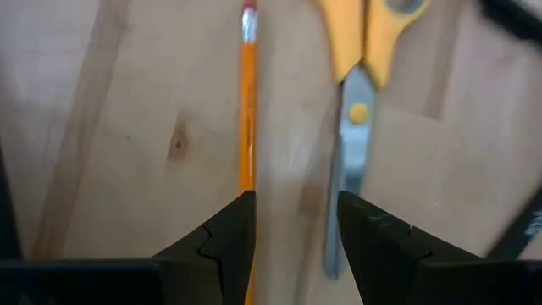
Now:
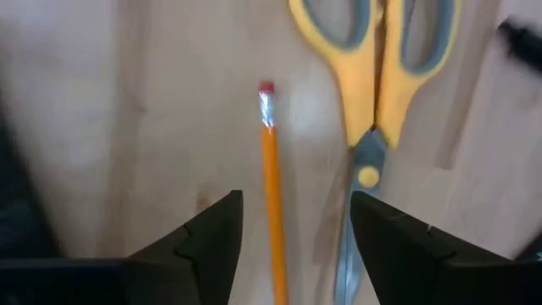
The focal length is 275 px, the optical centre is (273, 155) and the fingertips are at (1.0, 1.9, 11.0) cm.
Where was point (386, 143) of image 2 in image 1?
[374, 80]
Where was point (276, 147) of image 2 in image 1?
[256, 65]
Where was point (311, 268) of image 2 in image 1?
[296, 219]
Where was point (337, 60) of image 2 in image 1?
out of view
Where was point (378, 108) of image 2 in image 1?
[366, 44]
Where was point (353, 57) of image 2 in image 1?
out of view
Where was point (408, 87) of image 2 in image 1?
[394, 24]
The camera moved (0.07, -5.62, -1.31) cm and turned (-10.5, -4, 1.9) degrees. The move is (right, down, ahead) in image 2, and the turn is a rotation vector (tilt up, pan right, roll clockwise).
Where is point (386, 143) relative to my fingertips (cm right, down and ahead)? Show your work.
Same point in image 1: (374, 80)
Lens distortion: small
With the camera's turn undone = (374, 80) rotated by (10.5, 4, -1.9) degrees = (401, 15)
Shift in y = 15 - 143 = -128 px
Pixels from centre = 15 - 155 = -140 px
Depth = (focal length · move down - pixels from centre · move ahead) / shift = (275 · (-5.62) - (-140) · (-1.31)) / (-128) = (-1545.5 - 183.4) / (-128) = -1728.9 / (-128) = 13.5 cm
Right of the camera = (x - centre x) · depth / focal length = (386 - 273) · 13.5 / 275 = 5.5 cm
Down from the camera = (y - centre y) · depth / focal length = (143 - 155) · 13.5 / 275 = -0.6 cm
From the fingertips = (right, down, depth) - fingertips = (5.5, -0.6, 13.5) - (1.0, 1.9, 11.0) = (4.5, -2.5, 2.5) cm
Between the fingers? no
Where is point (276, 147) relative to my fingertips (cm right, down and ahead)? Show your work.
Same point in image 1: (256, 65)
Lens distortion: small
With the camera's turn undone = (256, 65) rotated by (10.5, 4, -1.9) degrees = (271, 6)
Shift in y = 6 - 147 = -141 px
Pixels from centre = 6 - 155 = -149 px
Depth = (focal length · move down - pixels from centre · move ahead) / shift = (275 · (-5.62) - (-149) · (-1.31)) / (-141) = (-1545.5 - 195.19) / (-141) = -1740.69 / (-141) = 12.3 cm
Right of the camera = (x - centre x) · depth / focal length = (276 - 273) · 12.3 / 275 = 0.1 cm
Down from the camera = (y - centre y) · depth / focal length = (147 - 155) · 12.3 / 275 = -0.4 cm
From the fingertips = (right, down, depth) - fingertips = (0.1, -0.4, 12.3) - (1.0, 1.9, 11.0) = (-0.9, -2.3, 1.3) cm
Between the fingers? no
